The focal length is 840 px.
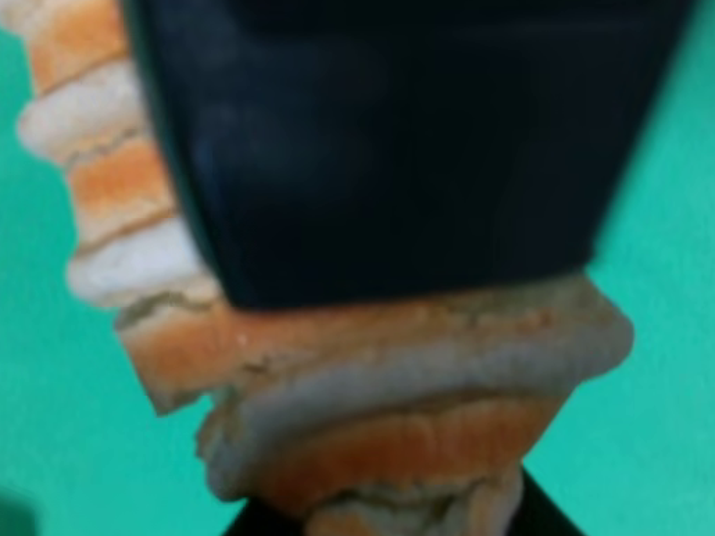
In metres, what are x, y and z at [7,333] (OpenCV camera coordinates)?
(-0.152, 0.029, 0.368)

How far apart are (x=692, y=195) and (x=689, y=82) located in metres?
0.041

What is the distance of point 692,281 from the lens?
0.321m

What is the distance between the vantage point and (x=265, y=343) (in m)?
0.084

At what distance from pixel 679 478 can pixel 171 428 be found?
0.204m

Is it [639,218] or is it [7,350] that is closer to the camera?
[639,218]

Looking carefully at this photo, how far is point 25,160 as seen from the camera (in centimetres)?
36.0

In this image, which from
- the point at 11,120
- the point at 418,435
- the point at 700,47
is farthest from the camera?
the point at 11,120

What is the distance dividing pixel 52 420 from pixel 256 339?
0.313 meters

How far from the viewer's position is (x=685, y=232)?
0.320 meters

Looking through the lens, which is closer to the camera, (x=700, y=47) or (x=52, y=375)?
(x=700, y=47)

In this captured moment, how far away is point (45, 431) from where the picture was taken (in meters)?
0.367

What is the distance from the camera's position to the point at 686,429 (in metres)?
0.324

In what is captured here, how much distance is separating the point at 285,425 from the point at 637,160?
0.269 metres

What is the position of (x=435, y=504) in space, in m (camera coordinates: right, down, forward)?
(0.008, 0.023, 0.083)

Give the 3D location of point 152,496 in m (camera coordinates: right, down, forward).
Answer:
(-0.088, 0.097, 0.359)

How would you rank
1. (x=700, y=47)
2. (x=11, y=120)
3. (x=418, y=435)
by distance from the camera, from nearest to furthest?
(x=418, y=435) → (x=700, y=47) → (x=11, y=120)

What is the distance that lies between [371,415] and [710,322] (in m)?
0.271

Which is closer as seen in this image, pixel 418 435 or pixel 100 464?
pixel 418 435

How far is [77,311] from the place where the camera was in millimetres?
362

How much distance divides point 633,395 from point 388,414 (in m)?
0.266

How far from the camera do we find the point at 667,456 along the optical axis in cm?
32.5

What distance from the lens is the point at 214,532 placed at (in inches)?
13.99
